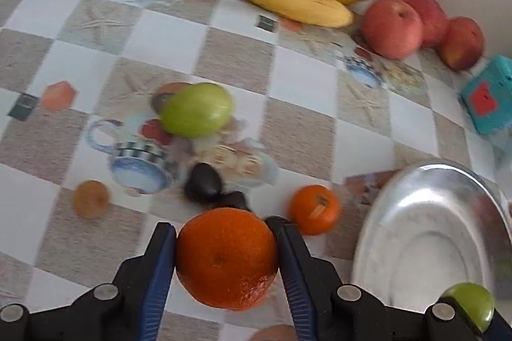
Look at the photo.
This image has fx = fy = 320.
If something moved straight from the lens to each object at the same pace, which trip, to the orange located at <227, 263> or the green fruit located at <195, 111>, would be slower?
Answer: the green fruit
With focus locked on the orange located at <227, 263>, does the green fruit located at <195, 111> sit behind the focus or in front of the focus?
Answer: behind the focus
